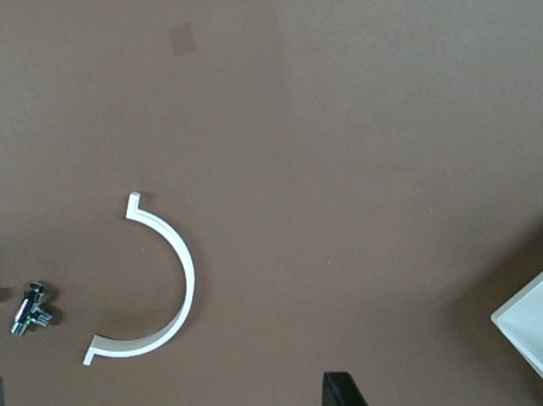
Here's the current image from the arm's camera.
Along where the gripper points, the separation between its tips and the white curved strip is 40.8 centimetres.
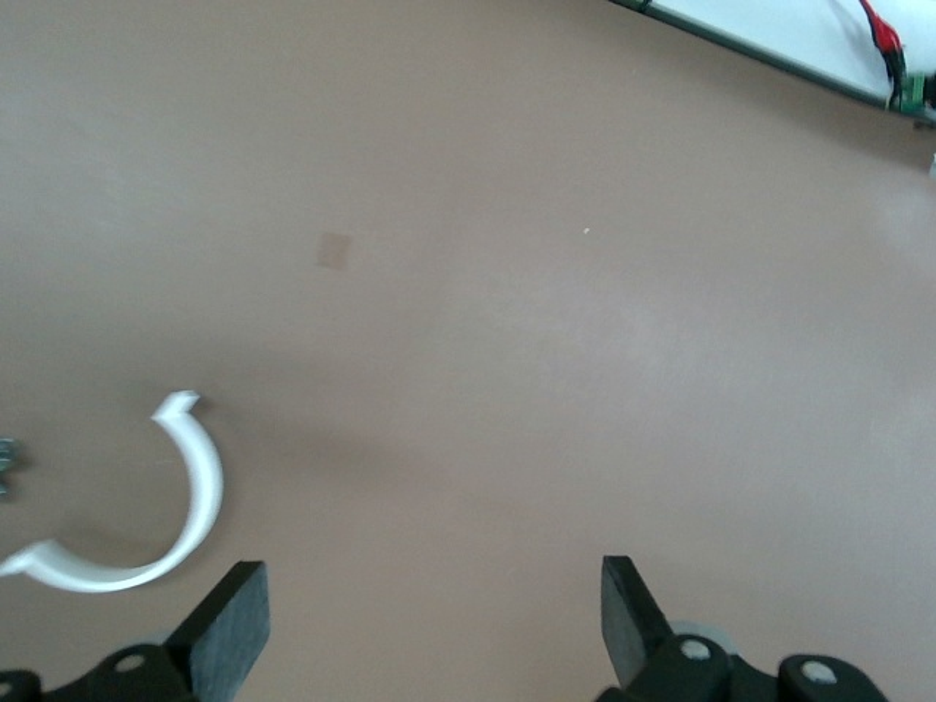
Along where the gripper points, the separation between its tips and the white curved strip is 27.5 centimetres.
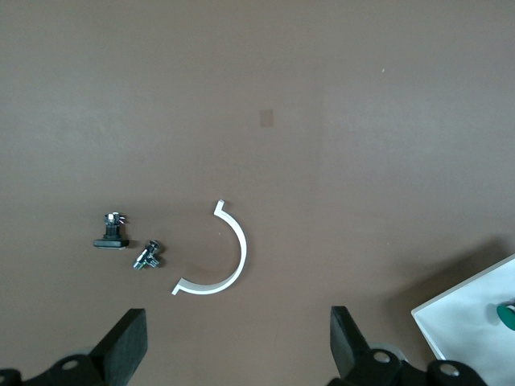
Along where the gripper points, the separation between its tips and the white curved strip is 39.9 centimetres.
